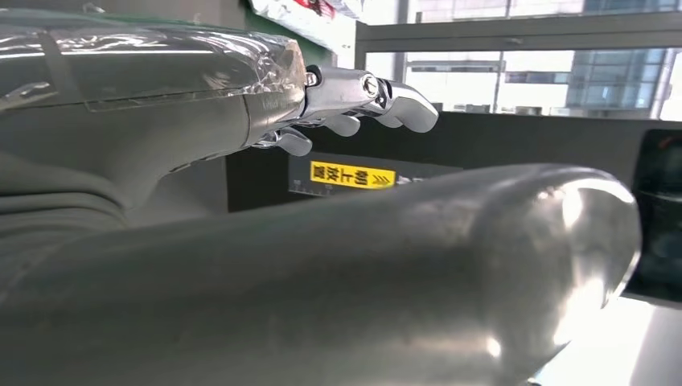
camera to pixel (513, 124) distance pls
A. 45.9 cm
B. 27.4 cm
B
